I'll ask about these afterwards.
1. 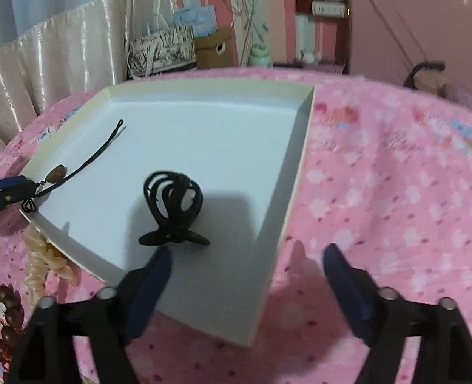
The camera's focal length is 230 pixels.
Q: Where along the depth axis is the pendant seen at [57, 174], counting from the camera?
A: 0.224 m
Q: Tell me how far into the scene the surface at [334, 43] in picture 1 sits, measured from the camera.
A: 0.823 m
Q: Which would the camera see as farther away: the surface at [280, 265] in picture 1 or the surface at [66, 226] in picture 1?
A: the surface at [66, 226] in picture 1
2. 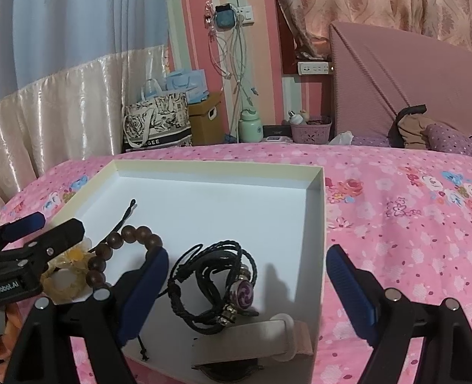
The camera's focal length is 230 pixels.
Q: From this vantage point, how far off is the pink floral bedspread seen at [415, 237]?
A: 0.175 m
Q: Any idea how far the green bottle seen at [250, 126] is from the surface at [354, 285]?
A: 1.050 m
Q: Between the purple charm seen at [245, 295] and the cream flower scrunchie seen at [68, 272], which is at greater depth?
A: the cream flower scrunchie
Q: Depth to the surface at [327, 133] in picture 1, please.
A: 0.212 m
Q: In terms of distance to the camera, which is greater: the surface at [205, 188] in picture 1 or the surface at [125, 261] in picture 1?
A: the surface at [205, 188] in picture 1
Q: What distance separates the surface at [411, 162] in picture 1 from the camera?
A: 0.162 m
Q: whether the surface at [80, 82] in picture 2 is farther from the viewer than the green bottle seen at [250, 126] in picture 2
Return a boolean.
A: false
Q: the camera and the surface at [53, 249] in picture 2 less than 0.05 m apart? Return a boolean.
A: false
